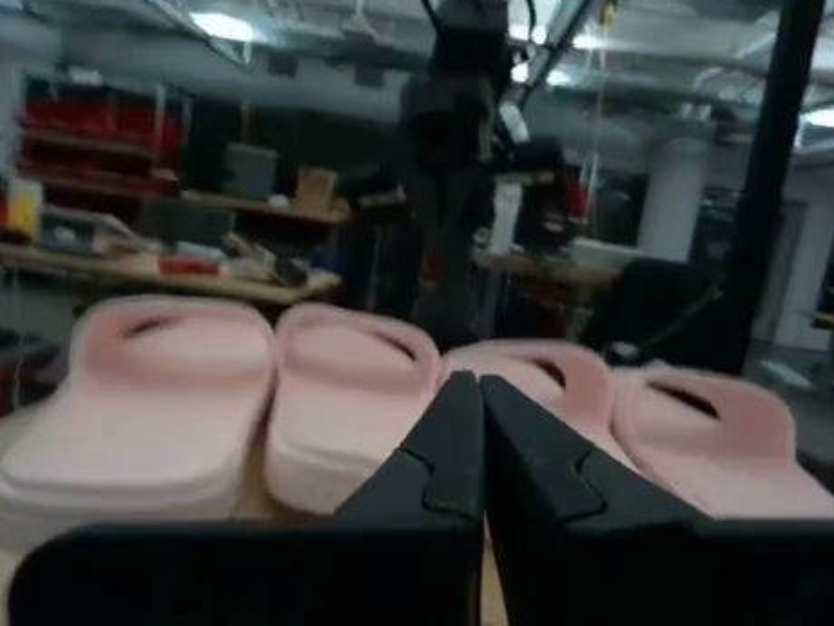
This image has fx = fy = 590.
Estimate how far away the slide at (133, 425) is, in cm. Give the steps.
Physical size: about 8.6 cm
Endpoints: (33, 421), (254, 430)
Apparent size = sqrt((254 - 33)^2 + (430 - 421)^2) = 221 px
Distance from the camera = focal length * physical size / apparent size = 590 * 8.6 / 221 = 23.0 cm
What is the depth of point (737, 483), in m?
0.291
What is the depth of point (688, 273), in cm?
253.2
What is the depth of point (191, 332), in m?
0.318
